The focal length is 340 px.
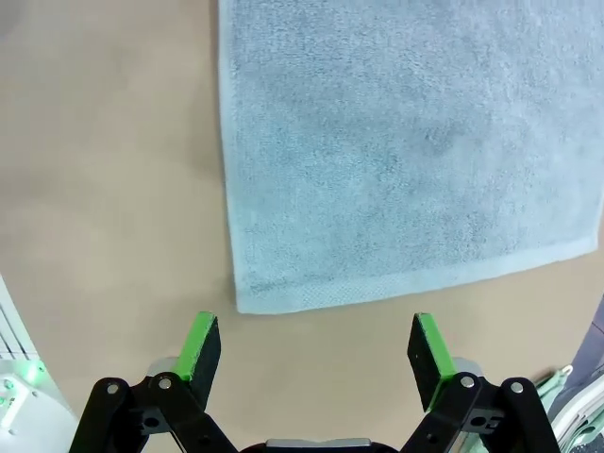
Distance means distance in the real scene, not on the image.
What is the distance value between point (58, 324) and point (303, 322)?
168 millimetres

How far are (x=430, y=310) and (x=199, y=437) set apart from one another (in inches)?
7.95

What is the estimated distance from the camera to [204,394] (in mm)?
108

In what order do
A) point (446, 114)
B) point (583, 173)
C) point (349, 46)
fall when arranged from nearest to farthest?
point (349, 46), point (446, 114), point (583, 173)

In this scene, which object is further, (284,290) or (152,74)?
(284,290)

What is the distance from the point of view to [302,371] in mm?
234

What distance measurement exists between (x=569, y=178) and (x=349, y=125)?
20.2cm

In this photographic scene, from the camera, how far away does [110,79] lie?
0.14 metres

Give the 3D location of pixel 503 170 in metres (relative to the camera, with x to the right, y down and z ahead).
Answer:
(0.136, -0.044, 0.202)

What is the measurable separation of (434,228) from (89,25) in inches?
9.17

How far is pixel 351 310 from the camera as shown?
0.22 meters

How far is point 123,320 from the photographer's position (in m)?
0.19

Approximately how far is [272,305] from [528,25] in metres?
0.26

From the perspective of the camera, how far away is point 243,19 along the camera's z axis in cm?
14.1

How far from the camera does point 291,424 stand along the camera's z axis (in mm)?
257

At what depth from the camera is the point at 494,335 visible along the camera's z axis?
26.9 centimetres

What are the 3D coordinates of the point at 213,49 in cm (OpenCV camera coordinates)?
(-4.3, -8.9, 14.4)

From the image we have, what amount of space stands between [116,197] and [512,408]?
195mm

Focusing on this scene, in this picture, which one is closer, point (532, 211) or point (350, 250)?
point (350, 250)

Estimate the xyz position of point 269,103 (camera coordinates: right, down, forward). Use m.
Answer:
(-0.017, -0.065, 0.160)

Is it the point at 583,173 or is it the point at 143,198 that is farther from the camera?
the point at 583,173

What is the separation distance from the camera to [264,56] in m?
0.15

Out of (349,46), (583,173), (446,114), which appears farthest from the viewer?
(583,173)
